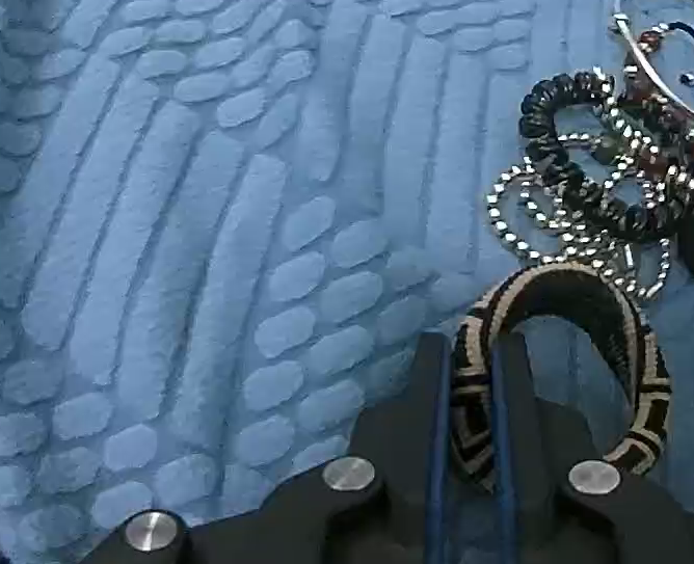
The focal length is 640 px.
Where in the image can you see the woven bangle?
(569, 377)

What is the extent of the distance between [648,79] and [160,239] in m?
0.145

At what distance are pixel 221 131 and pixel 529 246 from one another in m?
0.075

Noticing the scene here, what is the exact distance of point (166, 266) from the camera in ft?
0.414

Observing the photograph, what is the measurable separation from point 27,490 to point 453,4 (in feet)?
0.535

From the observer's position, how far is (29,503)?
10.3cm

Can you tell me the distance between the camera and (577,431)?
0.092 m

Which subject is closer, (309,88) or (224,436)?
(224,436)

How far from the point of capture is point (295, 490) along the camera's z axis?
8.1 centimetres

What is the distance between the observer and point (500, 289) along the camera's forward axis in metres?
0.122

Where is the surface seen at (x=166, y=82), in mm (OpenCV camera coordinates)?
(-43, -44, 140)

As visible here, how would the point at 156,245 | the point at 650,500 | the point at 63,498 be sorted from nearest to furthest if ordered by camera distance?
the point at 650,500 → the point at 63,498 → the point at 156,245

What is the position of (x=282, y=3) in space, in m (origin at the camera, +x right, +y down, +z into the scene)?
(-0.019, -0.071, 0.154)

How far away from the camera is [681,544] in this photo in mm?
64

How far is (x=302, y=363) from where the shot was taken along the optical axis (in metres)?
0.125

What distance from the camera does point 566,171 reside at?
15.0 cm

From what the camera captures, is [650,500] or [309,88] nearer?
[650,500]

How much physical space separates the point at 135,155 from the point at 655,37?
0.160 m
